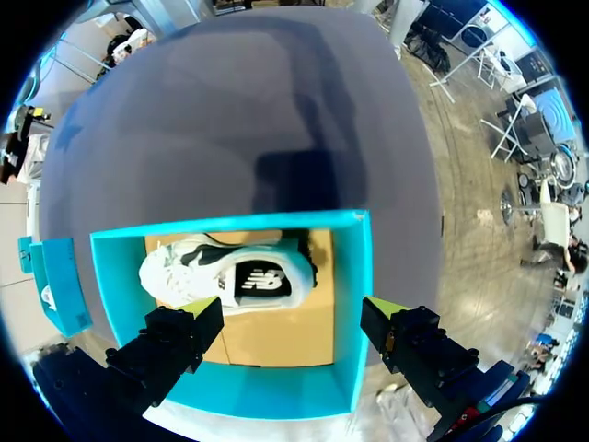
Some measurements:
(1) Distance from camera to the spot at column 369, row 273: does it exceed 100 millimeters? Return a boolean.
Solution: True
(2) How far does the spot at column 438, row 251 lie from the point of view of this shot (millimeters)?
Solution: About 317 millimeters
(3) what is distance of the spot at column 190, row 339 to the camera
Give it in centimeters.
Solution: About 6.8 centimeters
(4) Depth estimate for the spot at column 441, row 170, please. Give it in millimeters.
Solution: About 1103 millimeters
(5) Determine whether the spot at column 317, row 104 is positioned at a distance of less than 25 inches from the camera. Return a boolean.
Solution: True
